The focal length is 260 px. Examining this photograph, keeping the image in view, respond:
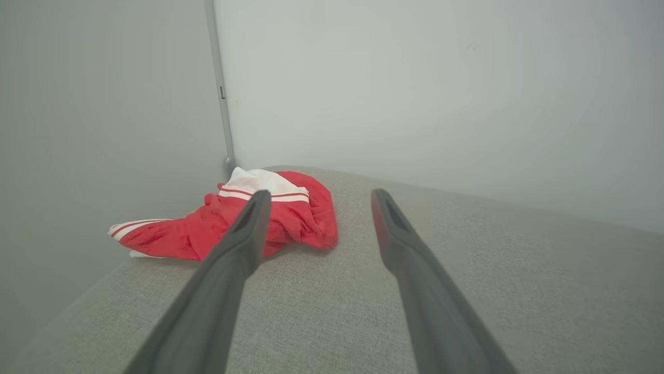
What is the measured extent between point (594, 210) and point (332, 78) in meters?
0.708

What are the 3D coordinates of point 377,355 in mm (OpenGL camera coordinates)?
(38, -146, -206)

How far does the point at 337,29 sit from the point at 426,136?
33.9 cm

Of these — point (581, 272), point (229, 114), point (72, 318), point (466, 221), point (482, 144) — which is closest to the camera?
point (72, 318)

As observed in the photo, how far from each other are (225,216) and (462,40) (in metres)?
0.578

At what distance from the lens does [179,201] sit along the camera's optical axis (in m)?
0.691

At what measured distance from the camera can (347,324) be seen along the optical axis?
22.8 centimetres

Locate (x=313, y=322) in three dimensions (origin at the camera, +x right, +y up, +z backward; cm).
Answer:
(-1.6, -13.1, -22.9)

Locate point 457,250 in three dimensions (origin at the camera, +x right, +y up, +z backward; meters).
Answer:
(0.157, -0.089, -0.313)

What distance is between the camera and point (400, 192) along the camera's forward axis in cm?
45.1

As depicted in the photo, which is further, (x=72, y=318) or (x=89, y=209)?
(x=89, y=209)

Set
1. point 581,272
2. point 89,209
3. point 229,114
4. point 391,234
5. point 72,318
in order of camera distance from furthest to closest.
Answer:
point 229,114, point 89,209, point 581,272, point 72,318, point 391,234

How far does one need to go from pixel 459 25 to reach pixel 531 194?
0.428m

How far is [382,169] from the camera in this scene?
710 mm

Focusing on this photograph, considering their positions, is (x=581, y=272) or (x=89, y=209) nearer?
(x=581, y=272)

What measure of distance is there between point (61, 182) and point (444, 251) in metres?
0.644

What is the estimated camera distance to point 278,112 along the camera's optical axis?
0.751 m

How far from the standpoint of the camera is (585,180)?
1.800 ft

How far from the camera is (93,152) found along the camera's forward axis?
47.5cm

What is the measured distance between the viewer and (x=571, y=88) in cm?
49.5

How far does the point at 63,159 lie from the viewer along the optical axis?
0.429 metres

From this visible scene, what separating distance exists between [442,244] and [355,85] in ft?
1.513
